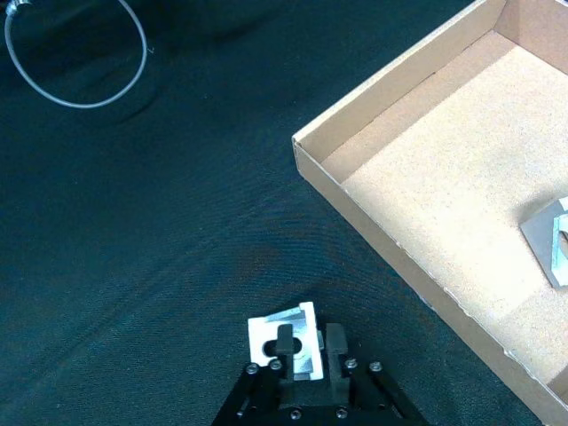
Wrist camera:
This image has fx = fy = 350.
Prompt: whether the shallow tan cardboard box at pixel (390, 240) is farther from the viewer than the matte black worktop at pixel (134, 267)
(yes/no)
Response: no

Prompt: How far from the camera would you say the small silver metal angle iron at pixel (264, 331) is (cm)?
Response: 19.7 cm

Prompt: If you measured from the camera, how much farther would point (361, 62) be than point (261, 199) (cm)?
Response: 3.8 cm

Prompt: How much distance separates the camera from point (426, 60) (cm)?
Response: 24.2 cm

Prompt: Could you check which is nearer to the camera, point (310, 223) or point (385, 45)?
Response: point (310, 223)

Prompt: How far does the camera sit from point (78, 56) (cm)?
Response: 31.2 cm

